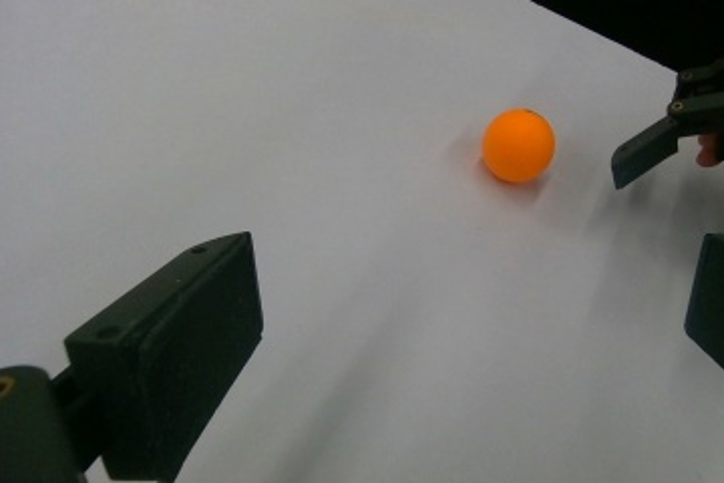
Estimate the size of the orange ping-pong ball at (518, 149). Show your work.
True size: about 3.8 cm
Opposite edges: (518, 109), (518, 182)
Size in pixels = 182 - 109 = 73 px
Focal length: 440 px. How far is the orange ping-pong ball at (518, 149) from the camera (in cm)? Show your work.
Distance = focal length * true size / size in pixels = 440 * 3.8 / 73 = 22.9 cm
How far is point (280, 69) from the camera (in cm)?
26.3
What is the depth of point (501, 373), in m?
0.185
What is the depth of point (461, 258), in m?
0.215
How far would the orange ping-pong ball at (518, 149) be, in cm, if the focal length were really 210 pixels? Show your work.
Distance = focal length * true size / size in pixels = 210 * 3.8 / 73 = 10.9 cm
